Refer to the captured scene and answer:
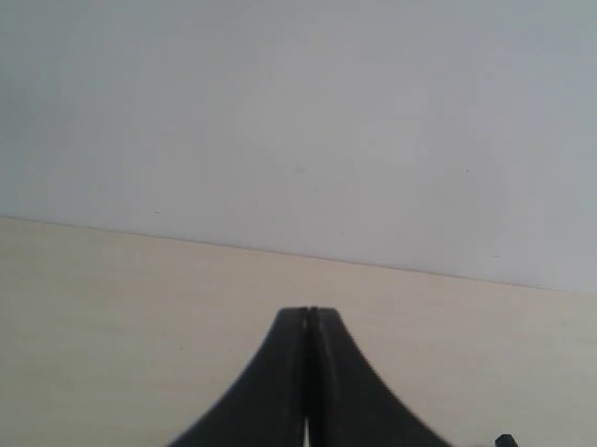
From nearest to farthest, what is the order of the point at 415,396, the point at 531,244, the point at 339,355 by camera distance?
the point at 339,355, the point at 415,396, the point at 531,244

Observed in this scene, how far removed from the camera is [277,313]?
57.4cm

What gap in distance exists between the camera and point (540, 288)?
780 mm

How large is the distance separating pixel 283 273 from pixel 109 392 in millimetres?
286

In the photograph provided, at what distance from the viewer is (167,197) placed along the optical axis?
674 millimetres

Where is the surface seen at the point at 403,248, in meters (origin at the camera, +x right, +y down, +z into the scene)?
(0.153, 0.036, 0.755)

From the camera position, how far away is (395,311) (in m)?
0.627

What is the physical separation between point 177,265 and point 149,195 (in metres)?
0.104

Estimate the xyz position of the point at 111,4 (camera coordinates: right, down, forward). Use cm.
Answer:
(-20.6, -24.1, 57.4)

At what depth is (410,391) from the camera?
48.9cm

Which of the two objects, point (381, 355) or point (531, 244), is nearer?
point (381, 355)

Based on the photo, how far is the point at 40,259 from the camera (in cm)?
58.7

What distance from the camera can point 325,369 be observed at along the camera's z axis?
0.089 m

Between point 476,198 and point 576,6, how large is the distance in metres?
0.272

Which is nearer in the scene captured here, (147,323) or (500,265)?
(147,323)

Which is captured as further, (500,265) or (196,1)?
(500,265)

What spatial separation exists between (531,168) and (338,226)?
11.23 inches

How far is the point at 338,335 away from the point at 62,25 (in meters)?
0.595

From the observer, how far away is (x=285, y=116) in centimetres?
65.2

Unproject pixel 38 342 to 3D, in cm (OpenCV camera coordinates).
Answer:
(-22.4, 10.2, 45.9)

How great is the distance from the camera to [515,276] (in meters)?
0.802

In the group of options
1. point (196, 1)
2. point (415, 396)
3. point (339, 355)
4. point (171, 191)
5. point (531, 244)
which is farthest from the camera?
point (531, 244)

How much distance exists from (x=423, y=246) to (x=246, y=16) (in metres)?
0.399
